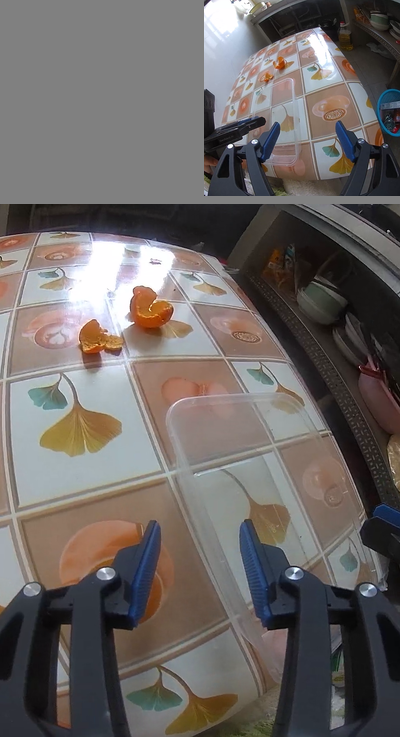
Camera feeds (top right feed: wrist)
hey which is further back, pixel (368, 140) or pixel (333, 106) pixel (333, 106)
Pixel (289, 22) vs pixel (237, 43), which is nearer the lens? pixel (237, 43)
From the camera, how far is pixel (299, 58)? 29.2 cm
distance camera pixel (242, 70) 52.3 cm
What's the range from the camera to pixel (280, 170)? 14.6 cm
